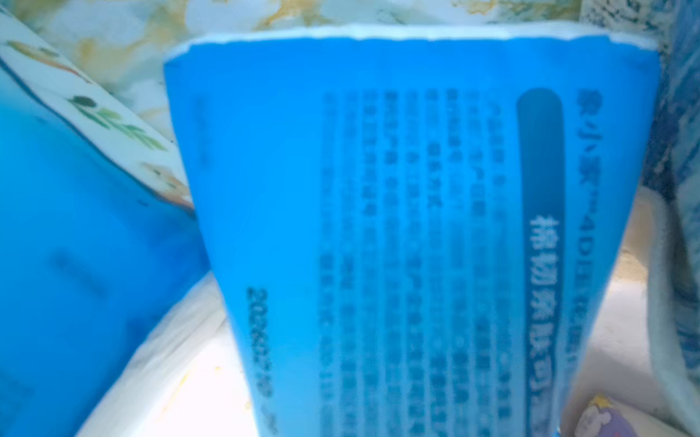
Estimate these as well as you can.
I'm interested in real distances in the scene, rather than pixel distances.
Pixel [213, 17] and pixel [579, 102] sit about 124 mm from each other.
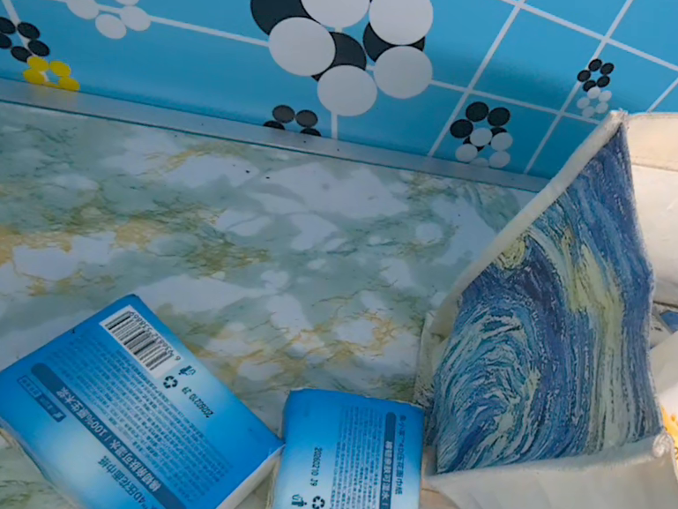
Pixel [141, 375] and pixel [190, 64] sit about 286 mm from each other.
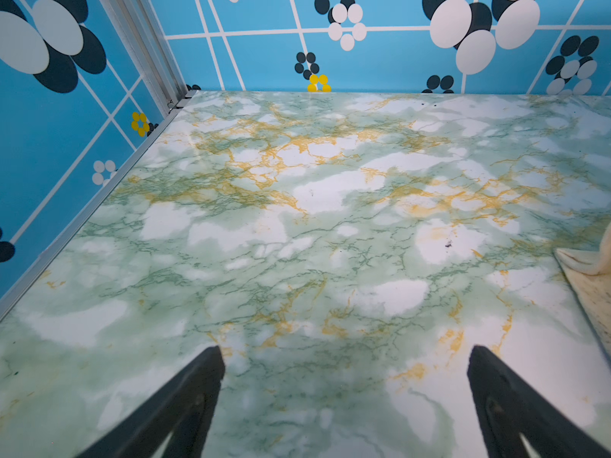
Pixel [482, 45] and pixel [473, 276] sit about 342 mm from each other.
